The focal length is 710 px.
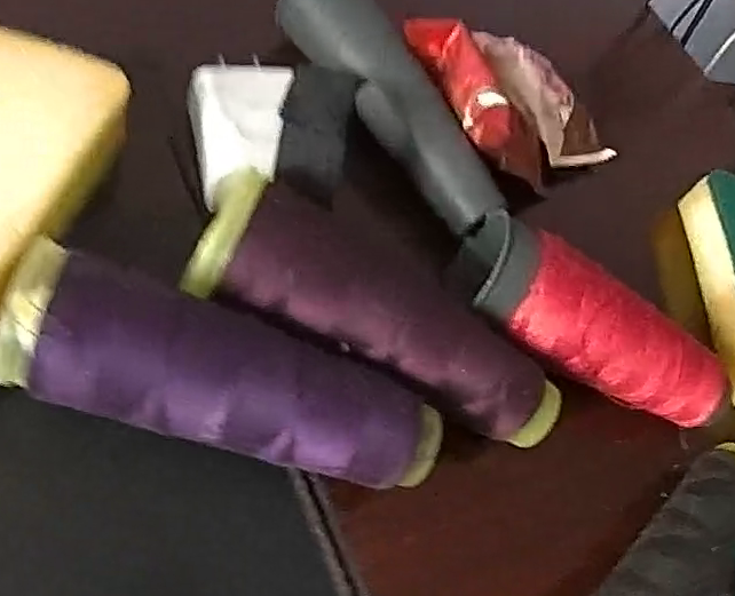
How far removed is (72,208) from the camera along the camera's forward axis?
185 millimetres

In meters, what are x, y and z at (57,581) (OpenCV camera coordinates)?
(-0.077, 0.069, 0.153)

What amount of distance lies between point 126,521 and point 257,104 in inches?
5.17

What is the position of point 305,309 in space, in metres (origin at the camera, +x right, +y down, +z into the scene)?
(-0.016, 0.003, 0.180)

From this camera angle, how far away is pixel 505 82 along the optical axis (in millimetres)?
284

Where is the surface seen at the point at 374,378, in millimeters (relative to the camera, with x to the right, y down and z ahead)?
(2, 20, 181)

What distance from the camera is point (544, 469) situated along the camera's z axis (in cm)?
22.1

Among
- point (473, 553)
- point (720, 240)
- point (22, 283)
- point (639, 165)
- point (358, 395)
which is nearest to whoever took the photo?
point (22, 283)

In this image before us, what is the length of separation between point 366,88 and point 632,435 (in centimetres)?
15.5

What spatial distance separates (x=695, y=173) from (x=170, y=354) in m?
0.30

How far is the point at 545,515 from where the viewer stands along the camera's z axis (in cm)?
21.3

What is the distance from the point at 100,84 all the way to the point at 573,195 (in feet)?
0.64

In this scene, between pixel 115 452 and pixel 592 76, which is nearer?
pixel 115 452

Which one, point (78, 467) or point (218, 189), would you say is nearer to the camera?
point (78, 467)

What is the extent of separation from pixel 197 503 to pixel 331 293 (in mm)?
65

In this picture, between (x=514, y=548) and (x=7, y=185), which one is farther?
(x=514, y=548)

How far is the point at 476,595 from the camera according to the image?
191mm

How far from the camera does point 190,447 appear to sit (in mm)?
184

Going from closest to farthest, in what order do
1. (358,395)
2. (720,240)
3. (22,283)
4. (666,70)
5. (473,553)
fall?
(22,283), (358,395), (473,553), (720,240), (666,70)

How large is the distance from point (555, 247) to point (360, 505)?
0.320ft

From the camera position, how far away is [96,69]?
190 millimetres

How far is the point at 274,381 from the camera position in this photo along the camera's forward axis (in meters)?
0.17

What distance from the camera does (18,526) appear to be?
156 mm
